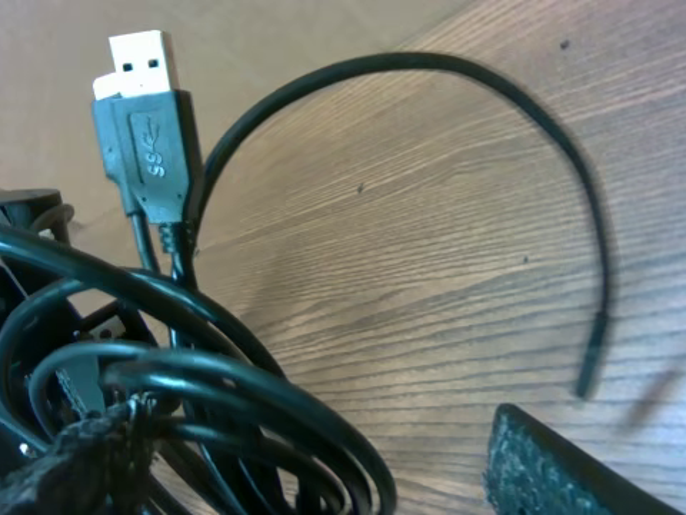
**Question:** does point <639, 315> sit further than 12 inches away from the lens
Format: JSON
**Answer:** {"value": false}

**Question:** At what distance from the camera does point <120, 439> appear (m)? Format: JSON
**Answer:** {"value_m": 0.076}

